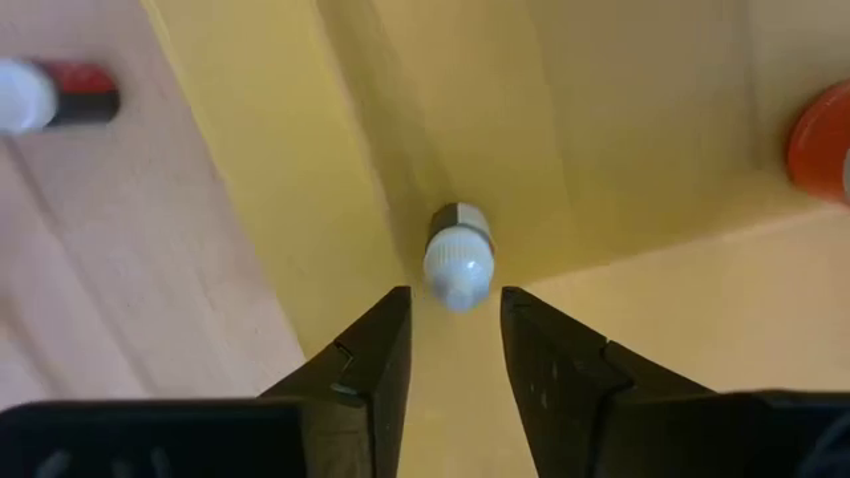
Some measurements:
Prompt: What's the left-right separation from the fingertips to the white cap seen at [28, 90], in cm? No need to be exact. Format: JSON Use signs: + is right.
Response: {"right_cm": -11}

